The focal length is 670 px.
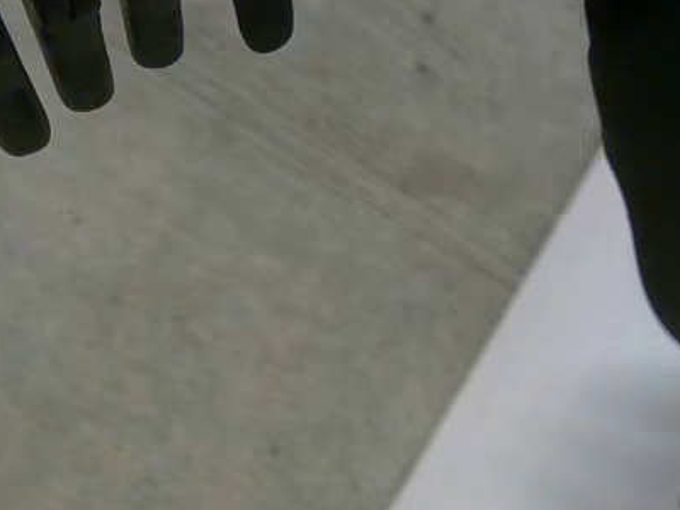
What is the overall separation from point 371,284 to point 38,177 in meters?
0.264

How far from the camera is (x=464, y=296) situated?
0.523m

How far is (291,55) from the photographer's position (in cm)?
51.8

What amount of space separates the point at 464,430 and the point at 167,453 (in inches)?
8.66

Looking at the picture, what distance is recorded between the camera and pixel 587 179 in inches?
20.98

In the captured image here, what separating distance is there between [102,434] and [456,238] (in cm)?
30.8

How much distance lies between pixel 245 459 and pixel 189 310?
0.122 m

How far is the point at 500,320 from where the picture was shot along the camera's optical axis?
0.524 metres

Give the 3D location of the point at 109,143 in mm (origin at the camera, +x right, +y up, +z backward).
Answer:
(-174, 84, -497)

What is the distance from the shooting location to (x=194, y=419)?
492 millimetres

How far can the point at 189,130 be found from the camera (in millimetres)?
505

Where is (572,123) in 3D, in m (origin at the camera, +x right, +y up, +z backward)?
(0.179, 0.102, -0.542)

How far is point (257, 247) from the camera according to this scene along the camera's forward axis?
506 millimetres

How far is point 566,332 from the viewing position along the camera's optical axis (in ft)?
1.434

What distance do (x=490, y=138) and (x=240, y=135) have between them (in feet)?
0.631

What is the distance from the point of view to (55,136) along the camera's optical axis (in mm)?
491

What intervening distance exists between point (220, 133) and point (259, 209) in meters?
0.065

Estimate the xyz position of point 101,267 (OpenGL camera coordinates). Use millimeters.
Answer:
(-180, -9, -490)
